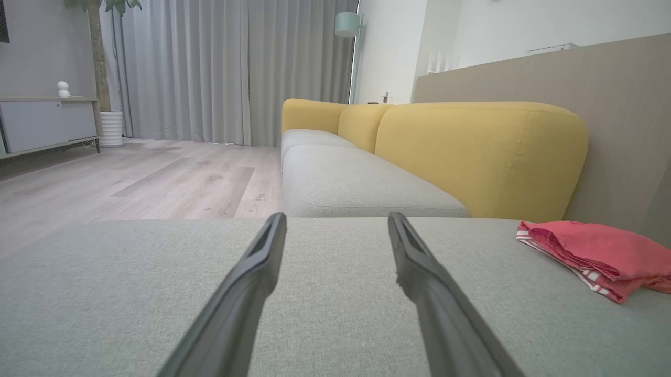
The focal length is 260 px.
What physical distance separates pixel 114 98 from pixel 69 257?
3.846 m

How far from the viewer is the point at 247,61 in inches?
129.11

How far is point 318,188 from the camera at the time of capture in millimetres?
780

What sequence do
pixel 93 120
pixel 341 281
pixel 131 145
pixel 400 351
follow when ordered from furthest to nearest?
pixel 131 145, pixel 93 120, pixel 341 281, pixel 400 351

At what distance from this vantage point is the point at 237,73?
10.863ft

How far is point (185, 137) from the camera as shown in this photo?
3.427 metres

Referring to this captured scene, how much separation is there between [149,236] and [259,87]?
350.7cm

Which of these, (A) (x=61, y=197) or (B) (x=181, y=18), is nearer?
(A) (x=61, y=197)

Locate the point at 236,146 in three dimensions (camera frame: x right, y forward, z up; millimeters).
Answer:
(-1326, 3423, 714)

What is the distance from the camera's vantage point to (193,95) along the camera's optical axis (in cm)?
327.8

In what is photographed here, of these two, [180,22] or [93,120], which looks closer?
[93,120]

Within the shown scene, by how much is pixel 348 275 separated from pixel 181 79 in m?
3.868

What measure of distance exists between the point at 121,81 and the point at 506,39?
13.224ft

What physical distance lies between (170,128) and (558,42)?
3.941 meters

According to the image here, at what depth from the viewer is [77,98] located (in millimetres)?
1999

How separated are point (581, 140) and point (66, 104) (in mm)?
3153

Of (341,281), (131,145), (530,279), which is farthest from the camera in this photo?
(131,145)

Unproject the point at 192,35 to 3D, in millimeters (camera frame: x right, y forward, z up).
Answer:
(-1775, 3094, 2037)

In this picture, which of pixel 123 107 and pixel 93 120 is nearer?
pixel 93 120

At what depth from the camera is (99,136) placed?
236.6cm

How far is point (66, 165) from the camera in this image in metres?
1.907

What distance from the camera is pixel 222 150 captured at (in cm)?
304.6

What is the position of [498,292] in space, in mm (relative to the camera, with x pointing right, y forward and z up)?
(206, 318, -118)
